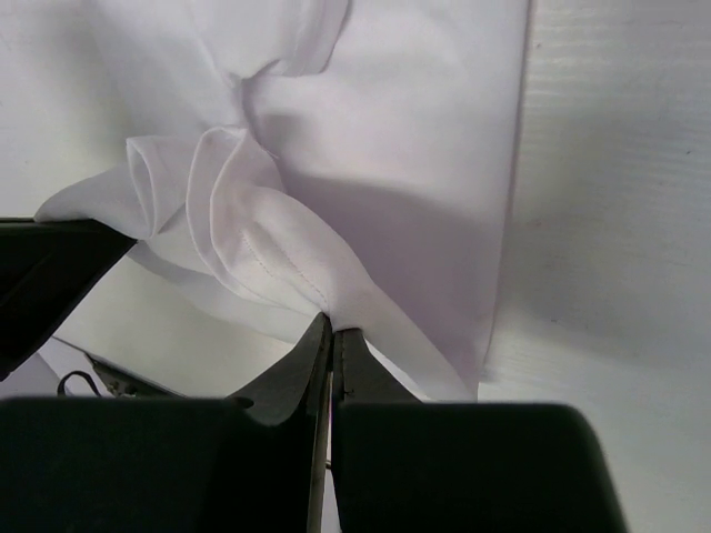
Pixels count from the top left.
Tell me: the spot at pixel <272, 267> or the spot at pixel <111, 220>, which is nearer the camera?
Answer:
spot at pixel <272, 267>
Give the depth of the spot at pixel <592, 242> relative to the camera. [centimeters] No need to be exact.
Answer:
17
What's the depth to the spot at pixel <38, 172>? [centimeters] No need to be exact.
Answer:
36
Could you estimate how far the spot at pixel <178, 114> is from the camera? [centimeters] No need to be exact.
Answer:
23
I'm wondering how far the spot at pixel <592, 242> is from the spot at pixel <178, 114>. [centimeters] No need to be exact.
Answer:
21
